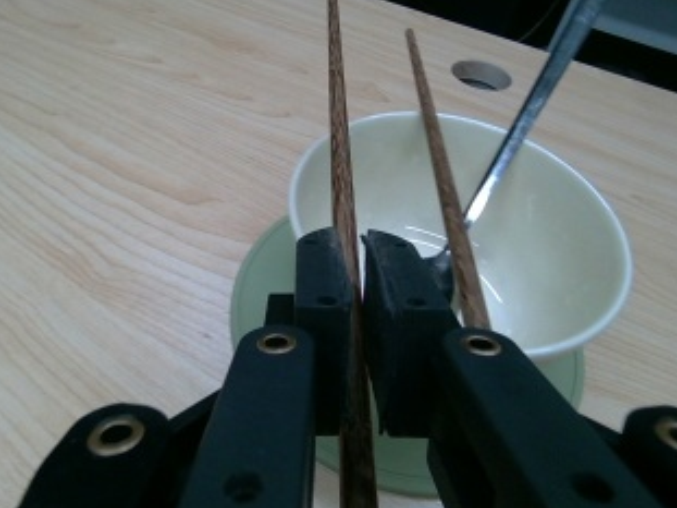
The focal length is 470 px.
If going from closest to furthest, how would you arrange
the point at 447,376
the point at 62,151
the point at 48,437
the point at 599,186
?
1. the point at 447,376
2. the point at 48,437
3. the point at 62,151
4. the point at 599,186

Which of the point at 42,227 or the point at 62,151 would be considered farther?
the point at 62,151

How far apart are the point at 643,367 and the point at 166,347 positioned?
0.214 meters

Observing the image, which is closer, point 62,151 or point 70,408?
point 70,408

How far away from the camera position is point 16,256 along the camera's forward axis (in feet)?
0.718

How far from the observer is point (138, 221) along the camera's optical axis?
0.798 ft

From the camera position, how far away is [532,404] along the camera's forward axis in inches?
2.37

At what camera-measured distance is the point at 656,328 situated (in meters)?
0.239

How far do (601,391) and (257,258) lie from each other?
0.165 metres

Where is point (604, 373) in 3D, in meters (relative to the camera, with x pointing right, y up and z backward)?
(0.118, -0.054, -0.217)

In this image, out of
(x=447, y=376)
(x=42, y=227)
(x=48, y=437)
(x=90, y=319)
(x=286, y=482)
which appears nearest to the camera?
(x=286, y=482)

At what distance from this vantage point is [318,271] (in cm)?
8.8

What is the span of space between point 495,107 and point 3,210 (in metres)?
0.330

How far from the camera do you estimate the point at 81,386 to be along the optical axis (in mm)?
181

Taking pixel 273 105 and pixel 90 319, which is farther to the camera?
pixel 273 105

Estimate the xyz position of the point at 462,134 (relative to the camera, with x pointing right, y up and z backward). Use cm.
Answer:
(5.5, 5.3, -21.4)

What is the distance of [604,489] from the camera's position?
0.050 m

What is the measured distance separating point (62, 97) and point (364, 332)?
12.32 inches

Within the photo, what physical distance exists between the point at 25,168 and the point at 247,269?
15.0cm

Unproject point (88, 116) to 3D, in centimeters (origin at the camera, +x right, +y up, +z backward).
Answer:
(-16.3, 8.9, -29.8)

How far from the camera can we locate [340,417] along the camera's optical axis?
0.265 feet

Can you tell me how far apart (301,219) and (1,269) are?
154 millimetres

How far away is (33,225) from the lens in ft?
0.762
